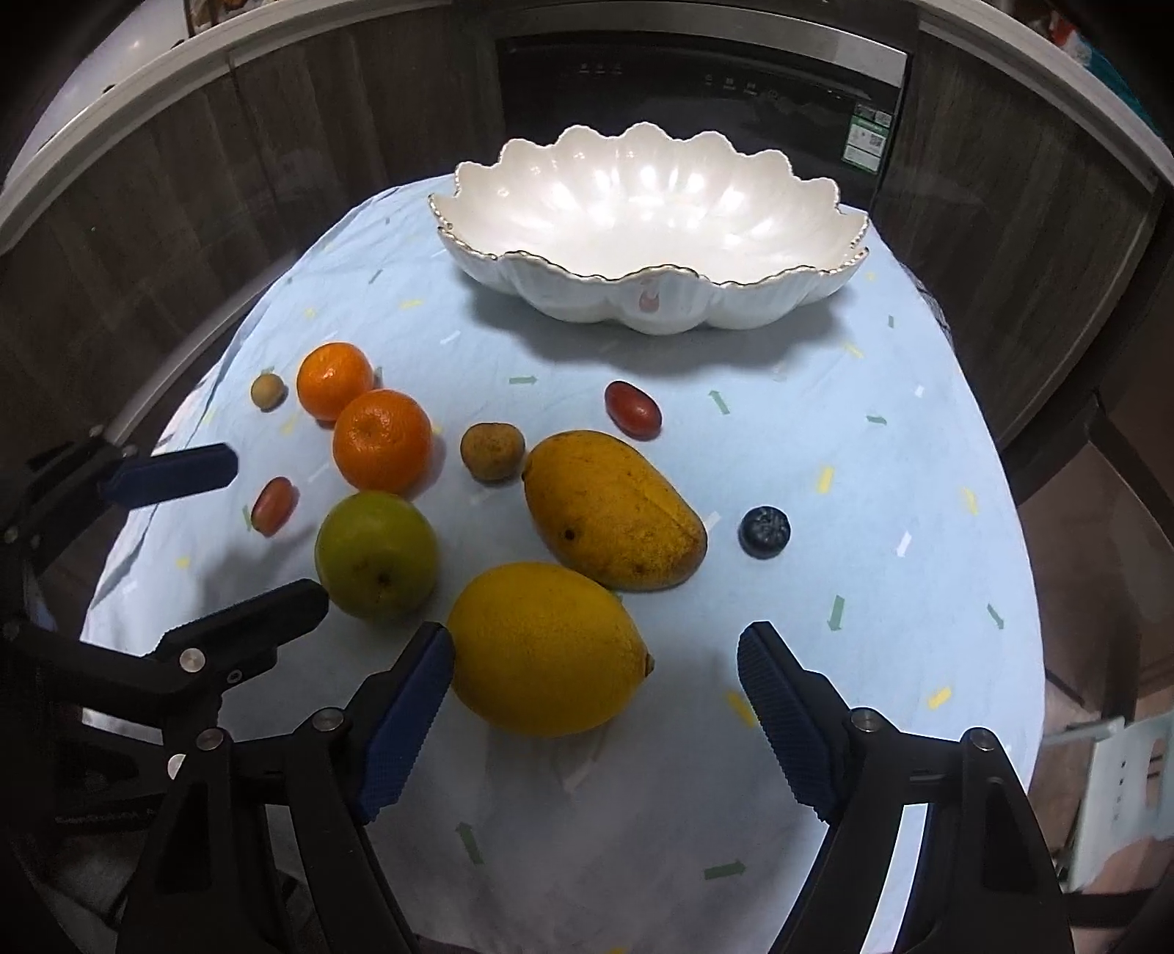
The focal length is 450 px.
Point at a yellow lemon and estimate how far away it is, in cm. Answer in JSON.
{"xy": [543, 646], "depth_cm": 11.4}
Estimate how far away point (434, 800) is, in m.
0.129
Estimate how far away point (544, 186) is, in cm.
30.0
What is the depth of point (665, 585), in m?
0.159
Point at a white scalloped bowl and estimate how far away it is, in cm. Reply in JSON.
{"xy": [646, 293], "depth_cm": 17.7}
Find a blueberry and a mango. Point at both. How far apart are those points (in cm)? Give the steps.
Blueberry: pixel (763, 531), depth: about 17.0 cm
Mango: pixel (613, 505), depth: about 15.4 cm
Offset across the image: about 6.1 cm
Depth offset = 17.0 - 15.4 = 1.6 cm
Distance = sqrt(offset across the image^2 + depth offset^2) = sqrt(6.1^2 + 1.6^2) = 6.3 cm
